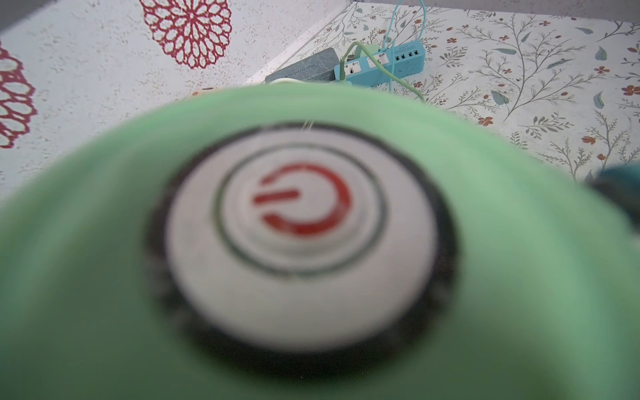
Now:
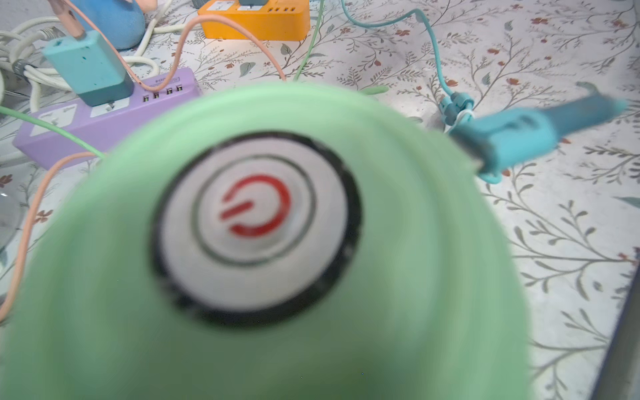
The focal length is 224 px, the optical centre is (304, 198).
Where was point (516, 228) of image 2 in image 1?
out of view
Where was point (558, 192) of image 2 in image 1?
out of view
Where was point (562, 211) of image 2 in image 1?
out of view
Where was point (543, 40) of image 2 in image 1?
out of view
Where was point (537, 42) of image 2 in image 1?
out of view
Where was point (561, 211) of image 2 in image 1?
out of view
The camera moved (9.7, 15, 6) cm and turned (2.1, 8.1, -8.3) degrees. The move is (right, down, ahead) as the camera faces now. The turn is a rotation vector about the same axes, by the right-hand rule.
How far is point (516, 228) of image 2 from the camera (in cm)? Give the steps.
Same point in image 1: out of view, so can't triangulate
Depth by eye ≈ 14.3 cm
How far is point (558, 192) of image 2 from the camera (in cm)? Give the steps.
Same point in image 1: out of view, so can't triangulate
Depth by eye ≈ 15.4 cm
